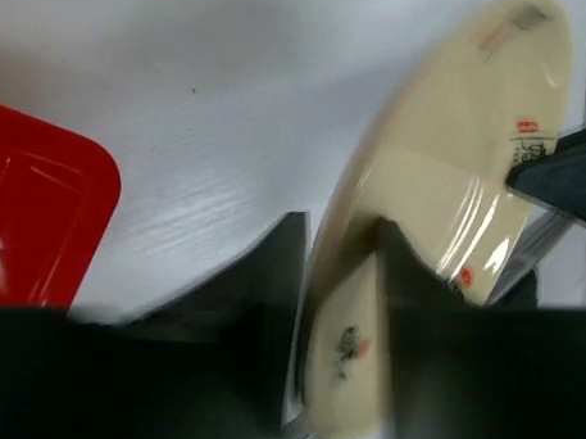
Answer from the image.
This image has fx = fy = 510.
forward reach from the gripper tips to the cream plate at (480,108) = 1.7 in
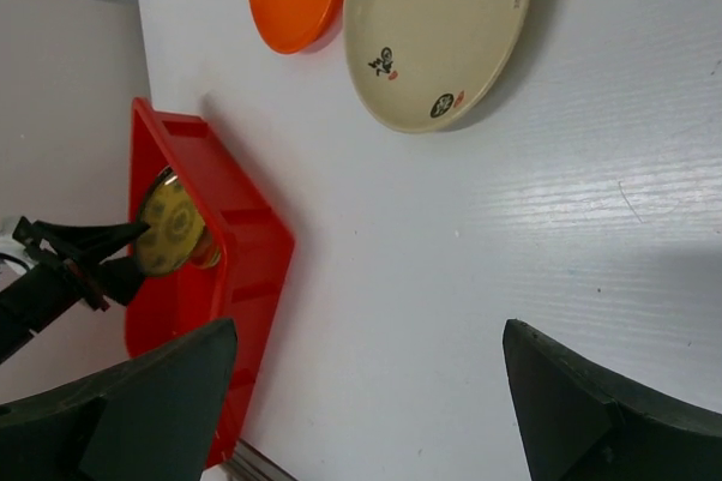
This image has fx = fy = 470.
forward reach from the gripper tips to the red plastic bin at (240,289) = 7.3 in
